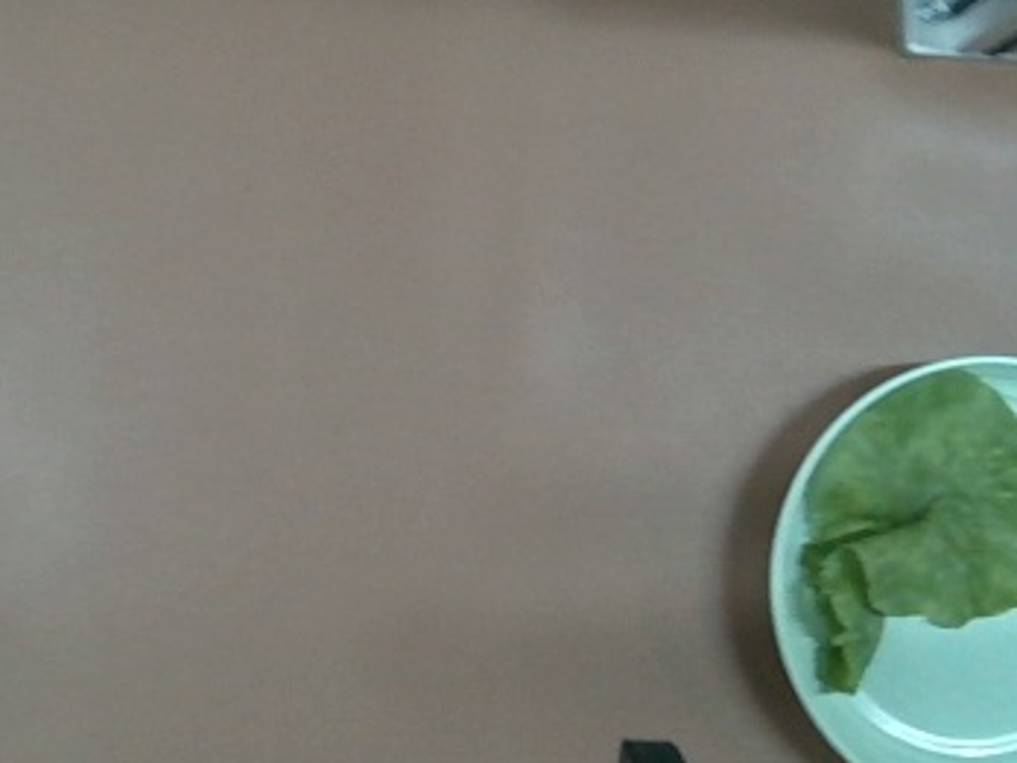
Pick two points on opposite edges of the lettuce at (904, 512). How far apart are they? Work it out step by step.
Actual size ≈ 9.9 cm
Opposite edges: (857, 419), (963, 625)
Size in the image = sqrt((963 - 857)^2 + (625 - 419)^2) = 232 px
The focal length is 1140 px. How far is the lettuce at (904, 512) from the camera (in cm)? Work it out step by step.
Depth = focal length * actual size / size in the image = 1140 * 9.9 / 232 = 48.6 cm
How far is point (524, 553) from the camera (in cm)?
50.2
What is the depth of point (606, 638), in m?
0.499
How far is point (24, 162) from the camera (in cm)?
51.1
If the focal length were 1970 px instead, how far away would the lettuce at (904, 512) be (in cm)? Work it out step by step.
Depth = focal length * actual size / size in the image = 1970 * 9.9 / 232 = 84.1 cm
